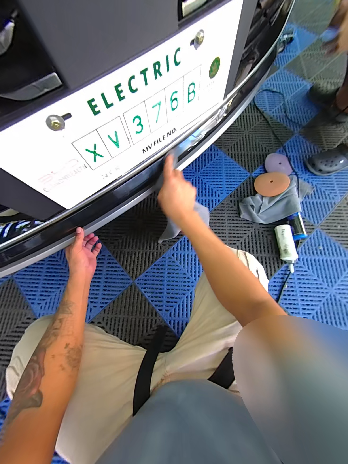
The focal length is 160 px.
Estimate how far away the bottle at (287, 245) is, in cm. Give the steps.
Opposite edges: (280, 225), (293, 272)
Physical size ≈ 21.7 cm
Apparent size = sqrt((293 - 280)^2 + (272 - 225)^2) = 49 px
Distance = focal length * physical size / apparent size = 160 * 21.7 / 49 = 70.9 cm
